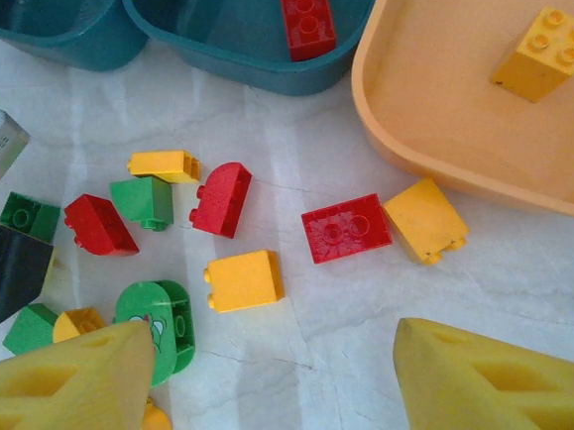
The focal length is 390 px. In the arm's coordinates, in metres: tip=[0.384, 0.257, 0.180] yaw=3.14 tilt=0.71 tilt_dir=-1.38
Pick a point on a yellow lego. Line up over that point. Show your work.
Yellow lego: pixel (546, 57)
Going straight down, the gripper lands at: (313, 305)
Gap right in the image ≈ 0.138 m
Gap up in the image ≈ 0.134 m
Image right, in the arm's axes = (cos(yaw), sin(yaw)) = (cos(3.14), sin(3.14)) = (-1.000, 0.002)
Image up, in the arm's axes = (-sin(yaw), cos(yaw)) = (-0.002, -1.000)
Move = gap right * image right + gap up * image up = 0.138 * (-1.000, 0.002) + 0.134 * (-0.002, -1.000) = (-0.138, -0.134) m
Goal = tip + move = (0.384, 0.257) + (-0.138, -0.134) = (0.246, 0.123) m
Length of the move = sqrt((-0.138)^2 + (-0.134)^2) = 0.192 m
Lined up to begin with (within 0.02 m)? 0.192 >= 0.02, so no
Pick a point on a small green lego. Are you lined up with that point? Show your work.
Small green lego: pixel (142, 199)
Going straight down, the gripper lands at: (313, 305)
Gap right in the image ≈ -0.107 m
Gap up in the image ≈ 0.069 m
Image right, in the arm's axes = (cos(yaw), sin(yaw)) = (cos(3.14), sin(3.14)) = (-1.000, 0.002)
Image up, in the arm's axes = (-sin(yaw), cos(yaw)) = (-0.002, -1.000)
Move = gap right * image right + gap up * image up = -0.107 * (-1.000, 0.002) + 0.069 * (-0.002, -1.000) = (0.107, -0.069) m
Goal = tip + move = (0.384, 0.257) + (0.107, -0.069) = (0.491, 0.188) m
Length of the move = sqrt(0.107^2 + (-0.069)^2) = 0.127 m
Lined up (within 0.02 m)? 0.127 >= 0.02, so no
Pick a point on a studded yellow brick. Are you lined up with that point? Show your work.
Studded yellow brick: pixel (172, 166)
Going straight down, the gripper lands at: (313, 305)
Gap right in the image ≈ -0.086 m
Gap up in the image ≈ 0.089 m
Image right, in the arm's axes = (cos(yaw), sin(yaw)) = (cos(3.14), sin(3.14)) = (-1.000, 0.002)
Image up, in the arm's axes = (-sin(yaw), cos(yaw)) = (-0.002, -1.000)
Move = gap right * image right + gap up * image up = -0.086 * (-1.000, 0.002) + 0.089 * (-0.002, -1.000) = (0.086, -0.089) m
Goal = tip + move = (0.384, 0.257) + (0.086, -0.089) = (0.470, 0.168) m
Length of the move = sqrt(0.086^2 + (-0.089)^2) = 0.124 m
Lined up (within 0.02 m)? 0.124 >= 0.02, so no
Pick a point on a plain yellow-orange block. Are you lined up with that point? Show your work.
Plain yellow-orange block: pixel (245, 280)
Going straight down, the gripper lands at: (313, 305)
Gap right in the image ≈ -0.037 m
Gap up in the image ≈ 0.016 m
Image right, in the arm's axes = (cos(yaw), sin(yaw)) = (cos(3.14), sin(3.14)) = (-1.000, 0.002)
Image up, in the arm's axes = (-sin(yaw), cos(yaw)) = (-0.002, -1.000)
Move = gap right * image right + gap up * image up = -0.037 * (-1.000, 0.002) + 0.016 * (-0.002, -1.000) = (0.037, -0.016) m
Goal = tip + move = (0.384, 0.257) + (0.037, -0.016) = (0.421, 0.241) m
Length of the move = sqrt(0.037^2 + (-0.016)^2) = 0.040 m
Lined up (within 0.02 m)? 0.040 >= 0.02, so no
